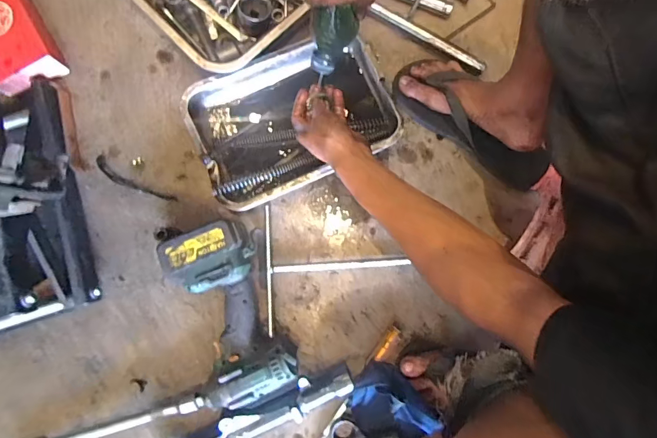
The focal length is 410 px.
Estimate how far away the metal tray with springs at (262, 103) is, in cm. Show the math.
Edges: (200, 154), (382, 80)
Real span ≈ 30.8 cm
Apparent span = √((382 - 200)² + (154 - 80)²) = 196 px
Distance from the camera = focal length · real span / apparent span = 410 · 30.8 / 196 = 64.4 cm
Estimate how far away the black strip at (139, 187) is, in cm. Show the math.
Edges: (97, 156), (177, 201)
Real span ≈ 14.4 cm
Apparent span = √((177 - 97)² + (201 - 156)²) = 92 px
Distance from the camera = focal length · real span / apparent span = 410 · 14.4 / 92 = 64.2 cm
